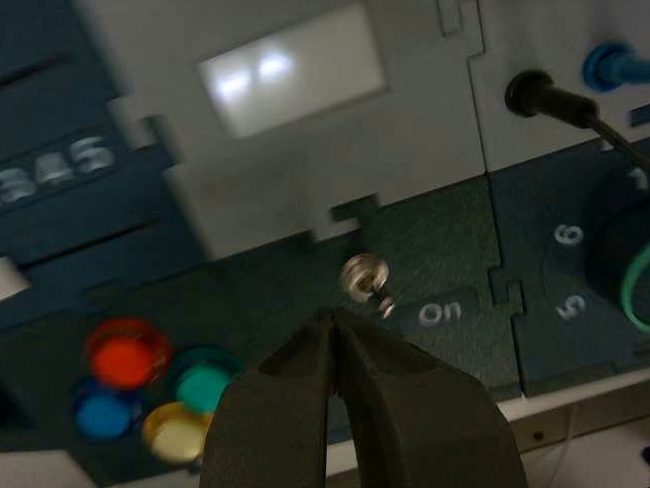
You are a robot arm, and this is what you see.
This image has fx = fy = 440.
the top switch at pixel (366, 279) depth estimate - 0.163m
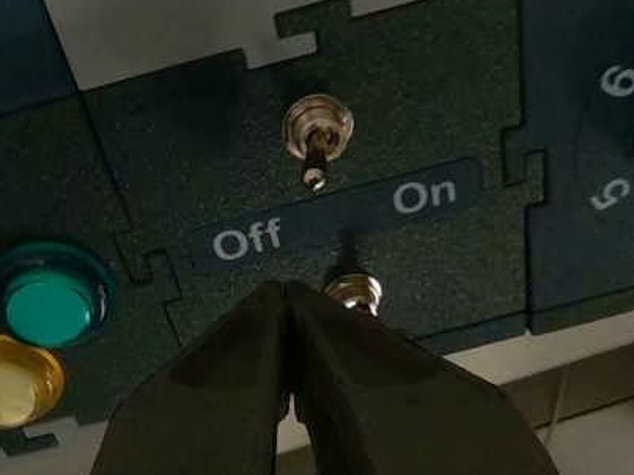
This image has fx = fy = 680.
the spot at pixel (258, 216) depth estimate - 0.171m
